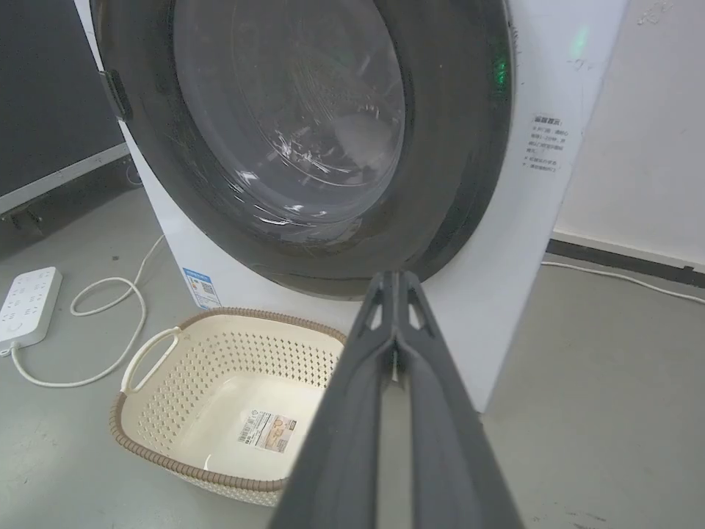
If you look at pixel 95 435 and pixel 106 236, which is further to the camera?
pixel 106 236

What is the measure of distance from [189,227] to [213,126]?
198 mm

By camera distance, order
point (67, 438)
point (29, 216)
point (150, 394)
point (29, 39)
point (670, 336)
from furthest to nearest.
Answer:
1. point (29, 216)
2. point (29, 39)
3. point (670, 336)
4. point (67, 438)
5. point (150, 394)

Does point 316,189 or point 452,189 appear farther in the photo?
point 316,189

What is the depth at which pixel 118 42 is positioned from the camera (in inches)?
16.66

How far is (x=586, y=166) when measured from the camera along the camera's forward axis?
29.66 inches

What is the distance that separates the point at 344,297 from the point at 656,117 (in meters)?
0.717

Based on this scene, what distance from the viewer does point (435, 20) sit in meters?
0.257

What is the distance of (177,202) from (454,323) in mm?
428

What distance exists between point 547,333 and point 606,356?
0.380 feet

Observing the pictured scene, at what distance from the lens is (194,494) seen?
1.755ft

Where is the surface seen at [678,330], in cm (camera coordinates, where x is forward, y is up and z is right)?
(68.9, -14.1, 69.0)

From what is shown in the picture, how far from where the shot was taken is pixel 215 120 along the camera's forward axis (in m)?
0.492

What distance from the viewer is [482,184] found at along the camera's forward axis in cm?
29.3

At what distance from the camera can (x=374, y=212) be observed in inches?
15.22

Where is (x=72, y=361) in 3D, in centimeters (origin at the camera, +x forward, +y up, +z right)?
(74.2, -19.0, -55.0)

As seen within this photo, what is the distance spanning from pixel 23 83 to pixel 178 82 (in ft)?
2.509

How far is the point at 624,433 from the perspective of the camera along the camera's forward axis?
546 mm

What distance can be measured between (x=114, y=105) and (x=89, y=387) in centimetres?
51.4

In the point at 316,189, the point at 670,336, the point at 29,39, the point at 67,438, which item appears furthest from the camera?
the point at 29,39

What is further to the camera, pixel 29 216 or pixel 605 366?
pixel 29 216

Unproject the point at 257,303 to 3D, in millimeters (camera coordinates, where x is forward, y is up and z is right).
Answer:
(666, -69, -170)

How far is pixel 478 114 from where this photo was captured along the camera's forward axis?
0.880ft
